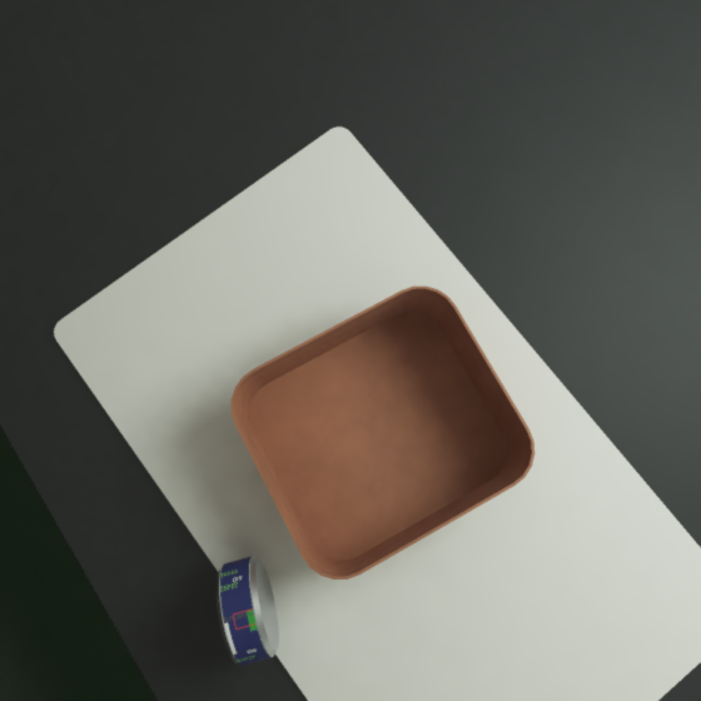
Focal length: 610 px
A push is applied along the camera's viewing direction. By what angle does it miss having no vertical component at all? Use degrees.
79

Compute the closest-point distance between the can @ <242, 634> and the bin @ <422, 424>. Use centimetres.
4.2

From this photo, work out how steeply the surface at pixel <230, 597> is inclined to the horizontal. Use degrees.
26

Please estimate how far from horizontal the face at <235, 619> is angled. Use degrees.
3

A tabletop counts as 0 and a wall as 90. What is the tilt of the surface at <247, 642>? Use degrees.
26

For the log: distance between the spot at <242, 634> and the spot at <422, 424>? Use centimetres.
25.0

